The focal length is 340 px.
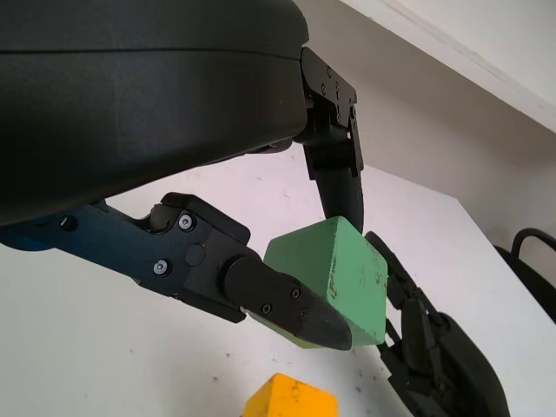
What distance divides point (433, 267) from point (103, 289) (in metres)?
0.458

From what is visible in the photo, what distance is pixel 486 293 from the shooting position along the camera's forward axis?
562 millimetres

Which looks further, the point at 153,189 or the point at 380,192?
the point at 380,192

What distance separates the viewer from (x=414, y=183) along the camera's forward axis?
0.685 metres

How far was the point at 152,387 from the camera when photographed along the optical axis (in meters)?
0.247

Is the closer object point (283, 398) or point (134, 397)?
point (283, 398)

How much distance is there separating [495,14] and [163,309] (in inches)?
22.83

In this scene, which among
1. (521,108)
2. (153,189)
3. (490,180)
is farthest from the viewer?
(490,180)

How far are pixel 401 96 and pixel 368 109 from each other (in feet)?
0.193

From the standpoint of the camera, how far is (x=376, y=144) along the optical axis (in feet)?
2.160

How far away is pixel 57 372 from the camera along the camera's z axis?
0.227 meters

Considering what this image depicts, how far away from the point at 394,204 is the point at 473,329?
0.723ft

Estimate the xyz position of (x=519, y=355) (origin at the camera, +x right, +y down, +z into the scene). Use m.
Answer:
(0.354, 0.221, 0.495)

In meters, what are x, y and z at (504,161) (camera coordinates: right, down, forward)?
(0.496, -0.096, 0.739)

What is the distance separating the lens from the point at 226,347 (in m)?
0.290

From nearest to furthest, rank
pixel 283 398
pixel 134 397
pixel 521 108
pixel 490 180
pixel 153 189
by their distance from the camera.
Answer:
1. pixel 283 398
2. pixel 134 397
3. pixel 153 189
4. pixel 521 108
5. pixel 490 180

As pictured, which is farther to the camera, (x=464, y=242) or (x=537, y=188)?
(x=537, y=188)

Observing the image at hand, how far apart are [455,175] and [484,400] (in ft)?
1.883

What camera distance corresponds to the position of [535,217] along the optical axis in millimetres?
918

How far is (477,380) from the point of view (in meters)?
0.289

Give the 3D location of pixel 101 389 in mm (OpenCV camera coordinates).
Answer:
(-121, 127, 233)

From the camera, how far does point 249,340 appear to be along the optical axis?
303mm

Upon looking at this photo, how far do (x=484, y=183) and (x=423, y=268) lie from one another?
40.8 cm
